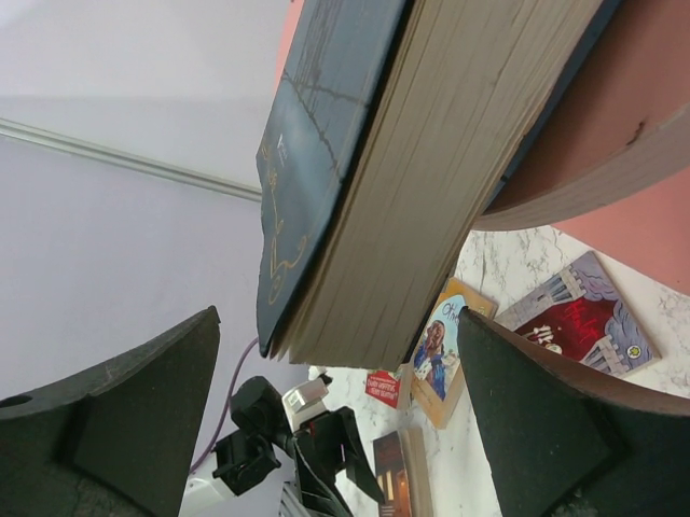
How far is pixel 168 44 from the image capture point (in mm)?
545

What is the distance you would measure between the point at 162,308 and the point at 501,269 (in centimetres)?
78.1

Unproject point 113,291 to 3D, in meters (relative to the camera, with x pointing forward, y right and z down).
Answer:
(0.955, -0.523, 0.072)

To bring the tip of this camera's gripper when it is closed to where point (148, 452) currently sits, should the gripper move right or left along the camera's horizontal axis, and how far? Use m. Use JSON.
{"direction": "left", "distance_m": 0.042}

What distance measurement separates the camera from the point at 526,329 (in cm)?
50.5

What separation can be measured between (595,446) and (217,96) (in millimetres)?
694

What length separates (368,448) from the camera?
2.535 feet

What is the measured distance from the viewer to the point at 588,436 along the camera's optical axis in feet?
0.234

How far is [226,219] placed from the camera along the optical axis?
1.079 metres

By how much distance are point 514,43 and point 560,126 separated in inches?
0.85

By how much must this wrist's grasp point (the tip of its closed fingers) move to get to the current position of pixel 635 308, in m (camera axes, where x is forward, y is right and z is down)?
(0.254, 0.284, 0.027)

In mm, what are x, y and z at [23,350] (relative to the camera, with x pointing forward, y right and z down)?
(874, -671, 191)

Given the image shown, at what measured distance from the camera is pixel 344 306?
8.7cm

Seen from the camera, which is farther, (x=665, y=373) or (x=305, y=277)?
(x=665, y=373)

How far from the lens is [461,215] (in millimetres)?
83

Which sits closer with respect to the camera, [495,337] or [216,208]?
[495,337]

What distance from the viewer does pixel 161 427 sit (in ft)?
0.333

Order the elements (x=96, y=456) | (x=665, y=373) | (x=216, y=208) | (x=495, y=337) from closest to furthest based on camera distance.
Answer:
(x=96, y=456) → (x=495, y=337) → (x=665, y=373) → (x=216, y=208)

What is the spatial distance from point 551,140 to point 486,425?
0.081 meters

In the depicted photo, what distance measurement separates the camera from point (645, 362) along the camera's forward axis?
1.264 feet

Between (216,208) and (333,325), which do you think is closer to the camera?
(333,325)

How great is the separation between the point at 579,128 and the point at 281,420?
60.5 centimetres

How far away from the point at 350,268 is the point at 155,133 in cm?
87.5

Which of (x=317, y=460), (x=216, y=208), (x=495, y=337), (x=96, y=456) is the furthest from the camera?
(x=216, y=208)

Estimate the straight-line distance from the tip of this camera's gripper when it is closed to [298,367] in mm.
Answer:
1024

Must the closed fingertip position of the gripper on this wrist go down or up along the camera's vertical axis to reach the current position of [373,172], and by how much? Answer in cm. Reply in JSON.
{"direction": "up", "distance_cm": 3.7}

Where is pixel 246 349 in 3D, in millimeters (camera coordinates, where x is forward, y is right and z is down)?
(1078, -247, 230)
